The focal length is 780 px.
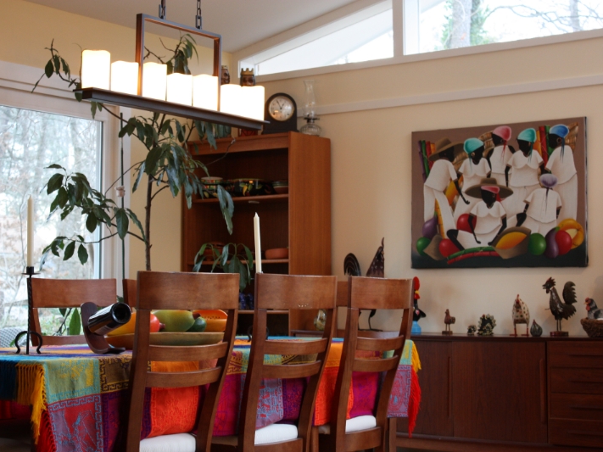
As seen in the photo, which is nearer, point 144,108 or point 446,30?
point 144,108

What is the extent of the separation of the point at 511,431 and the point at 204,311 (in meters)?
2.43

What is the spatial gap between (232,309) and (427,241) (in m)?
3.05

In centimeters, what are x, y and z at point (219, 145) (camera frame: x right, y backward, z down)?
(-58, -546, -57)

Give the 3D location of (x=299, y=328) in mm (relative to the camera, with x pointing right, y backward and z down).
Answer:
(-11, -5129, 678)

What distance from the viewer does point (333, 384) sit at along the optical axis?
266cm

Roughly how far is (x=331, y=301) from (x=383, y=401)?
55 cm

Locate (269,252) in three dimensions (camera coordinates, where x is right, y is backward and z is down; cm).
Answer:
(-22, -523, 18)

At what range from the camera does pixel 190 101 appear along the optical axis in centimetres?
317

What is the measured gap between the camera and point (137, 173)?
15.7 feet

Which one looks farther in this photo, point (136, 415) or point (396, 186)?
point (396, 186)

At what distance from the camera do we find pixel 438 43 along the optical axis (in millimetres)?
5255

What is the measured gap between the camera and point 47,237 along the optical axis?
4.91 m

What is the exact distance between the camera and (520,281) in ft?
15.8

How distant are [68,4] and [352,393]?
3.30 m

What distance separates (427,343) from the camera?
459 cm

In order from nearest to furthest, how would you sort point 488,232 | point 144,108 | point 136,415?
point 136,415 → point 144,108 → point 488,232

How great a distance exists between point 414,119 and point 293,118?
857 mm

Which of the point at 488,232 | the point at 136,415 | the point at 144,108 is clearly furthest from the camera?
the point at 488,232

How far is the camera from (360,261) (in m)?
5.30

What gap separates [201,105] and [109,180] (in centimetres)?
214

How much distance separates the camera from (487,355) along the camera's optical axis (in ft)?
14.6
